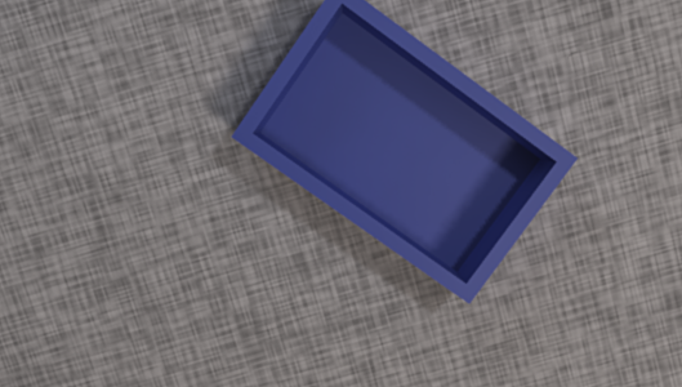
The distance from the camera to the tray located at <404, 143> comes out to 37 centimeters.
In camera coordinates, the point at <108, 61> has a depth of 37 centimeters.
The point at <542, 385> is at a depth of 38 centimeters.
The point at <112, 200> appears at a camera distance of 38 centimeters.
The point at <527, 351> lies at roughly 38 centimeters from the camera.
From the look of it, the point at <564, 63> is 37 centimeters from the camera.
